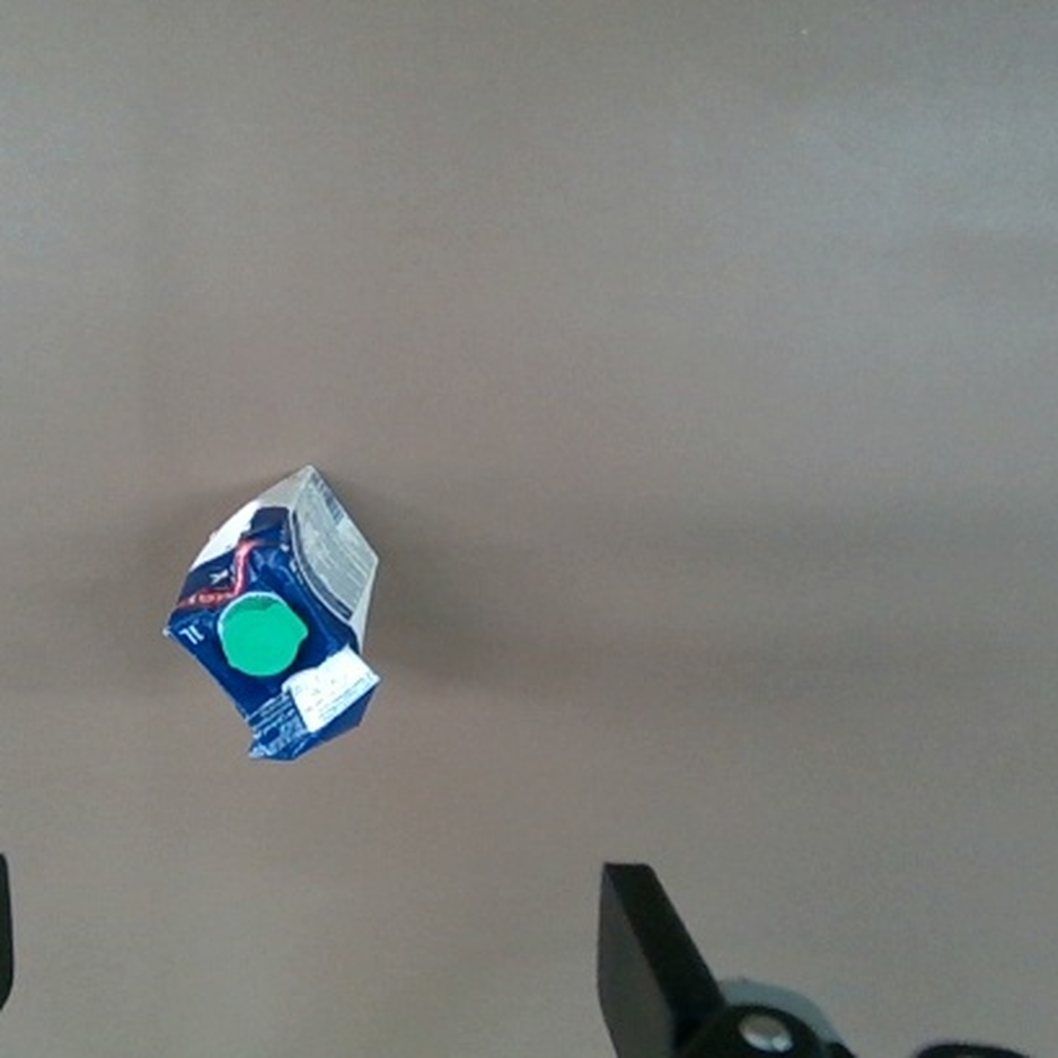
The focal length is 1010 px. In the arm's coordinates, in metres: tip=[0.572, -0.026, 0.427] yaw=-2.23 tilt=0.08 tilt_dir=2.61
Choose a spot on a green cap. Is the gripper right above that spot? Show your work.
Green cap: at (262, 635)
Spot straight below the gripper: (347, 486)
Gap right in the image ≈ -0.032 m
Gap up in the image ≈ -0.029 m
Image right, in the arm's axes = (cos(yaw), sin(yaw)) = (cos(-2.23), sin(-2.23)) = (-0.612, -0.790)
Image up, in the arm's axes = (-sin(yaw), cos(yaw)) = (0.790, -0.612)
Move = gap right × image right + gap up × image up = -0.032 × (-0.612, -0.790) + (-0.029) × (0.790, -0.612) = (-0.003, 0.043) m
Goal = tip + move = (0.572, -0.026) + (-0.003, 0.043) = (0.569, 0.017) m
Distance to move = √((-0.003)² + 0.043²) = 0.043 m
Lined up (within 0.02 m)? 0.043 ≥ 0.02, so no
